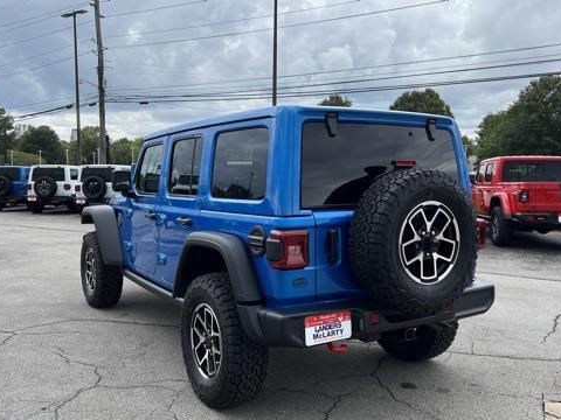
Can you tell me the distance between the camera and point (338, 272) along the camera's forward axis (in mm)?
3310

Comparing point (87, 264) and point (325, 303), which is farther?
point (87, 264)

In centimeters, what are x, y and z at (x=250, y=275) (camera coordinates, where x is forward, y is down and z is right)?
(329, 38, -17)

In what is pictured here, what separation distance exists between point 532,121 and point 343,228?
187 feet

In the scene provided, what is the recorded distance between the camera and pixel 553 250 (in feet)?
36.1

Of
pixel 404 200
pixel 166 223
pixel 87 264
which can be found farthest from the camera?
pixel 87 264

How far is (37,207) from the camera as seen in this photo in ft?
67.5

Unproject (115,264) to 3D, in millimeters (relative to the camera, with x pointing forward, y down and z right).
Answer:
(5560, 532, -1620)

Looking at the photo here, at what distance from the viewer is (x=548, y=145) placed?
53.6 m

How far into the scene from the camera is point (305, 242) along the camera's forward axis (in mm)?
3206

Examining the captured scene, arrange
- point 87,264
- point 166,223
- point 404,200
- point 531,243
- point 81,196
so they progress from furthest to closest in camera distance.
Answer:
point 81,196, point 531,243, point 87,264, point 166,223, point 404,200

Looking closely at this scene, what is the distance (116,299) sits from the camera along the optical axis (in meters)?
6.12

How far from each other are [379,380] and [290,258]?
1.50 m

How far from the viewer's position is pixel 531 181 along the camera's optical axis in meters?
11.6

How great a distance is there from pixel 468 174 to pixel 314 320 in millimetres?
1722

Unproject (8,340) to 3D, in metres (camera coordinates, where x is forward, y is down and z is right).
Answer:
(5.06, 1.16, -2.42)

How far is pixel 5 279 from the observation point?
26.0ft

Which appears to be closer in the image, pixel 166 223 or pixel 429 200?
pixel 429 200

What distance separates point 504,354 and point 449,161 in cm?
181

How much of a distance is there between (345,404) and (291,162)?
1636 millimetres

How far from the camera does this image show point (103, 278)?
5.89 m

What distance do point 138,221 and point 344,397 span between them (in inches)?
96.7

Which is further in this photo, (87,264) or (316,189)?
(87,264)
